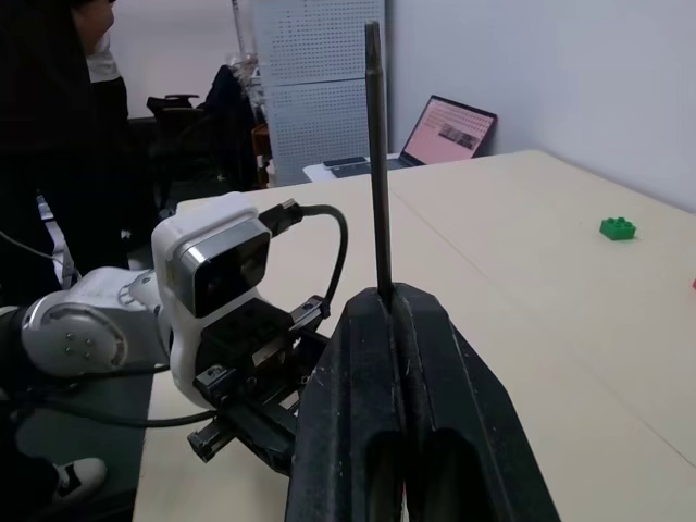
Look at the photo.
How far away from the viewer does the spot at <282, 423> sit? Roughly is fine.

Roughly 0.19 m.

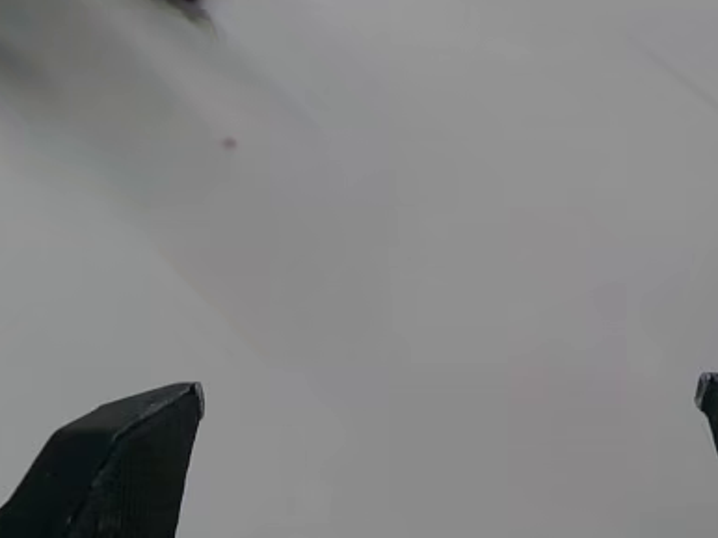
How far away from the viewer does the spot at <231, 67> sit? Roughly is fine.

Roughly 0.34 m.

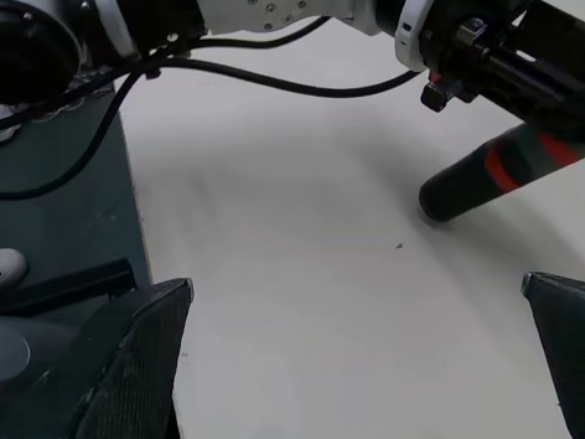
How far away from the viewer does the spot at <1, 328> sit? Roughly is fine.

Roughly 0.42 m.

